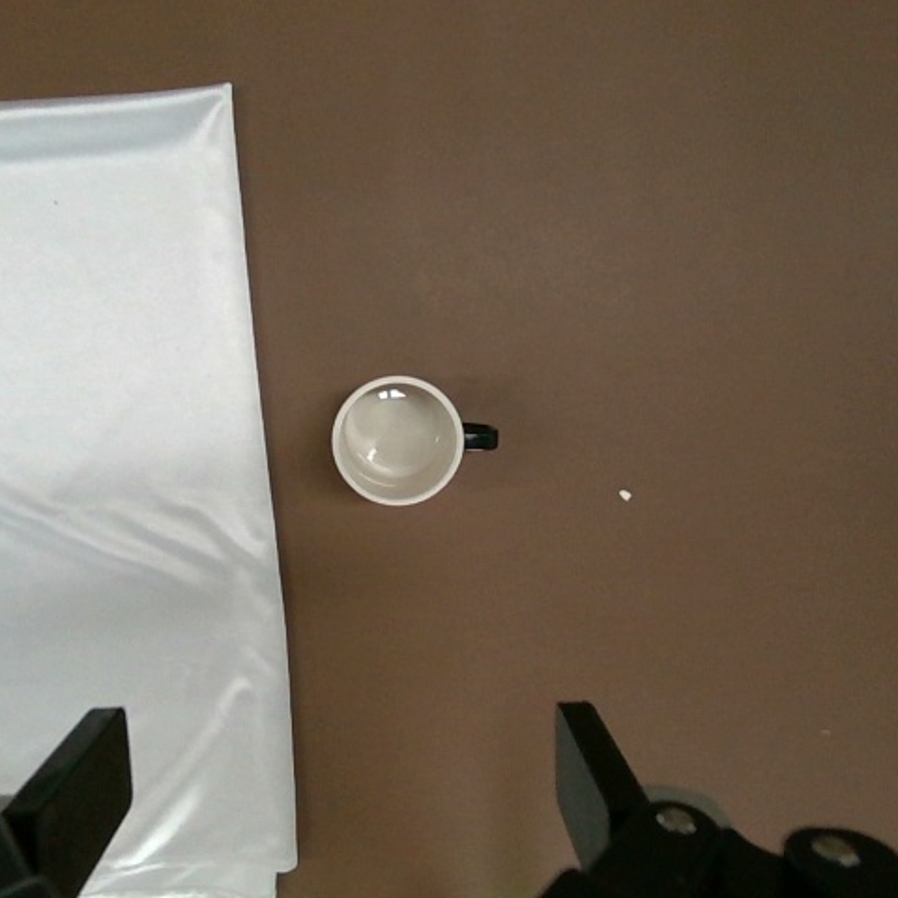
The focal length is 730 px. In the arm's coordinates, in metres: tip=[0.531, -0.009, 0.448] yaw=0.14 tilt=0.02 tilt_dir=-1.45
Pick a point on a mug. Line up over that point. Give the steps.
Mug: pixel (401, 438)
Where the gripper would land: (373, 454)
Error right in the picture: about 0.023 m
Error up in the picture: about 0.012 m
Picture right, in the arm's axes = (cos(yaw), sin(yaw)) = (cos(0.14), sin(0.14)) = (0.990, 0.140)
Picture up, in the arm's axes = (-sin(yaw), cos(yaw)) = (-0.140, 0.990)
Move = error right * picture right + error up * picture up = 0.023 * (0.990, 0.140) + 0.012 * (-0.140, 0.990) = (0.021, 0.015) m
Target = tip + move = (0.531, -0.009) + (0.021, 0.015) = (0.552, 0.006) m
Distance to move = sqrt(0.021^2 + 0.015^2) = 0.026 m
Lined up before the move (within 0.02 m)? 0.026 >= 0.02, so no
